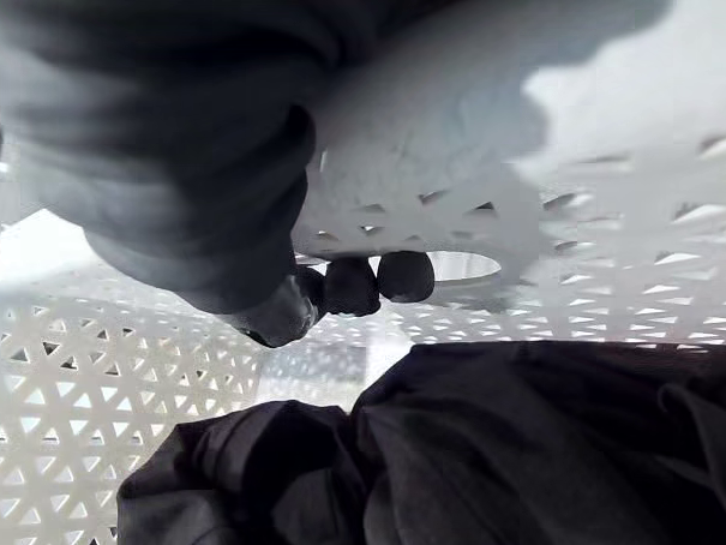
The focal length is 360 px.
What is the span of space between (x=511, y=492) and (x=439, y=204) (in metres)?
0.093

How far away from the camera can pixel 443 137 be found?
6.6cm

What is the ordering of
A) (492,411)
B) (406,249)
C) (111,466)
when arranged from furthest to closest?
(111,466), (492,411), (406,249)

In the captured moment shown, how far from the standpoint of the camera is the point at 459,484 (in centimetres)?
11.1

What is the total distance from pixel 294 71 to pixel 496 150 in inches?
1.50

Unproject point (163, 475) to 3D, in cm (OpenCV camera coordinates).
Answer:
(-8.1, 8.3, 14.1)

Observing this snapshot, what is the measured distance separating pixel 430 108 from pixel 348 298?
5.8 centimetres

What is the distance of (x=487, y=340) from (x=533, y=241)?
0.099 metres

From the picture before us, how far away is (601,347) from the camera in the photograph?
15.3 centimetres

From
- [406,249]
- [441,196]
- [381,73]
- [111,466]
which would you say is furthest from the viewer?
[111,466]

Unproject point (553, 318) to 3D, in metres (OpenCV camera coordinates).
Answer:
(0.071, 0.017, 0.135)

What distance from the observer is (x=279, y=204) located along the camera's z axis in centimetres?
6.9

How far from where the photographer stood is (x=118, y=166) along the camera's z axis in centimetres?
5.1

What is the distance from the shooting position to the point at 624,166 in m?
0.068

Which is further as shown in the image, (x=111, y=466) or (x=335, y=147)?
(x=111, y=466)

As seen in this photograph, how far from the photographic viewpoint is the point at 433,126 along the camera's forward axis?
6.4 cm

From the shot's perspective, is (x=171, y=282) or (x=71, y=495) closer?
(x=171, y=282)

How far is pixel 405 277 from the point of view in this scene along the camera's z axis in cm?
10.0

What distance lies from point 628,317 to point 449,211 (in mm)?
86

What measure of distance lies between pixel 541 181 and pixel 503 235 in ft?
0.054

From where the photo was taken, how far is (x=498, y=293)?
0.122 metres

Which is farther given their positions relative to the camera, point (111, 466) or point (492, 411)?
point (111, 466)

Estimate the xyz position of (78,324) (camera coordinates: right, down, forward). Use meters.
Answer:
(-0.146, 0.027, 0.183)
